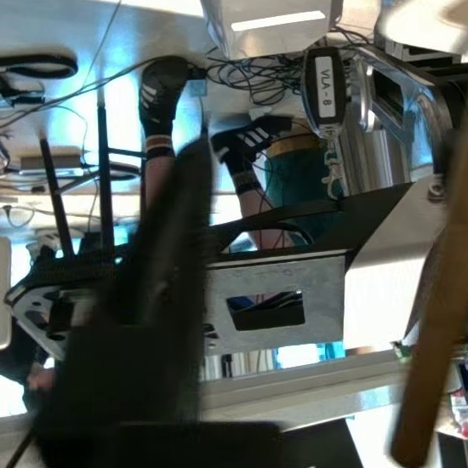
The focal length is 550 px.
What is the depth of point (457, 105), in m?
0.43
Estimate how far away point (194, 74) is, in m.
1.31
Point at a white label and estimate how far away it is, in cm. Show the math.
Position in the image: (322, 62)
Endpoints: (323, 56), (327, 118)
Size in the image = √((327 − 323)² + (118 − 56)²) = 62 px
True size ≈ 4.1 cm
Depth = focal length × true size ÷ size in the image = 550 × 4.1 ÷ 62 = 36.4 cm
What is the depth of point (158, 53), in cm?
123.1
